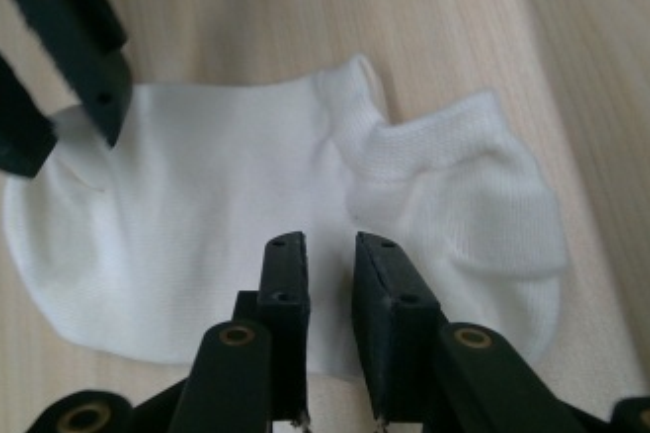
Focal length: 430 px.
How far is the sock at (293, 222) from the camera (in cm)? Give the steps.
Actual size: about 16.7 cm
Edges: (9, 245), (556, 201)
Size in the image = sqrt((556 - 9)^2 + (245 - 201)^2) = 549 px
Distance = focal length * actual size / size in the image = 430 * 16.7 / 549 = 13.1 cm
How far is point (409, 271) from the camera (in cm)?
7.7
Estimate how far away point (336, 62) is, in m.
0.136
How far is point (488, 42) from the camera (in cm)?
12.7
